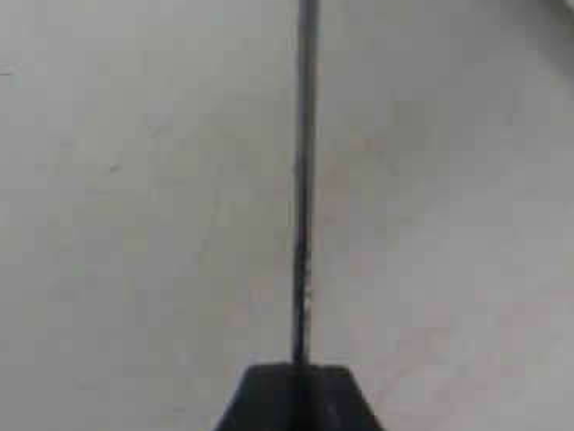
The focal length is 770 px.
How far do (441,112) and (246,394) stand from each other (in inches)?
6.94

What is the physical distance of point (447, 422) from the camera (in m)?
0.265

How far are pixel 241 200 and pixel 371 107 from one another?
0.175ft

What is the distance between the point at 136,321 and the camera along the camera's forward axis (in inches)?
10.14

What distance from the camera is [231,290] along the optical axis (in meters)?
0.259

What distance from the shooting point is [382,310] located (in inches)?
10.31

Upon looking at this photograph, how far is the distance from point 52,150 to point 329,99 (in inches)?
3.62

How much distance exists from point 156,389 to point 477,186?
0.128 meters

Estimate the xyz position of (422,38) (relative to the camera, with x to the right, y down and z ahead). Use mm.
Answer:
(45, -59, 258)

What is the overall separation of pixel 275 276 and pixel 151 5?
0.319 ft

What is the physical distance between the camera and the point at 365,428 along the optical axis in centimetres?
9.5

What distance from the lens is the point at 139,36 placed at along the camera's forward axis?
0.252 m

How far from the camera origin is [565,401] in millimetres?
267

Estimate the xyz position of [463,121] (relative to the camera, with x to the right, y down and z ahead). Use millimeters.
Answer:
(59, -31, 260)

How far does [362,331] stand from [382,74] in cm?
8.6

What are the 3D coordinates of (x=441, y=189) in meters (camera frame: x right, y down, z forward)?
(0.052, -0.009, 0.261)

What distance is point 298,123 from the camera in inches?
10.11

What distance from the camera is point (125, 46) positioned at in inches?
9.93
